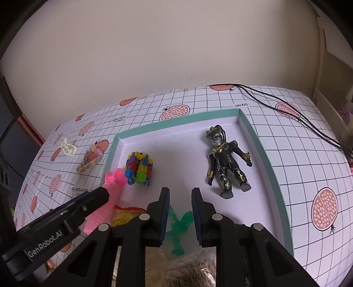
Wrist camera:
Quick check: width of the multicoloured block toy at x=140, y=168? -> 3.8 cm or so.
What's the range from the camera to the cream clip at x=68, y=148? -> Estimated at 29.4 cm.
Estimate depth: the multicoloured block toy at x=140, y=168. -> 17.2 cm from the camera.
